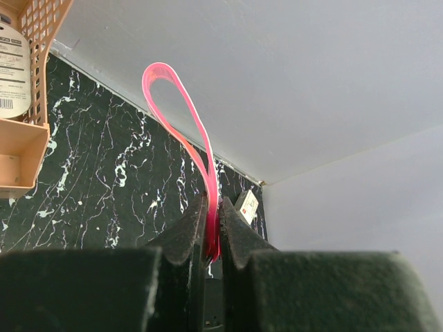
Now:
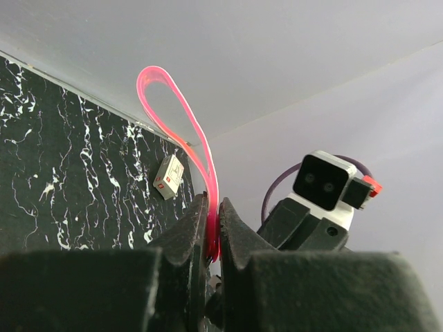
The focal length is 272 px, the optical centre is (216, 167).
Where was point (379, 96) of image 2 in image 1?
out of view
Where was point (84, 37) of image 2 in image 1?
[190, 91]
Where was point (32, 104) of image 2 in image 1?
[148, 141]
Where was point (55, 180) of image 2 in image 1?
[158, 199]
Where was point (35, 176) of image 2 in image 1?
[146, 193]
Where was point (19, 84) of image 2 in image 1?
[142, 126]
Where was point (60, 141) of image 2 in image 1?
[164, 169]
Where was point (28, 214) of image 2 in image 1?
[139, 222]
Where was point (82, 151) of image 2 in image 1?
[178, 179]
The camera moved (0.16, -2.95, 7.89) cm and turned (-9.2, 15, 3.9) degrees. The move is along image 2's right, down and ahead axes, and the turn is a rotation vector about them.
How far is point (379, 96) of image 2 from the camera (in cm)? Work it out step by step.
In image 1: out of view, so can't triangulate
Depth ≈ 71.5 cm
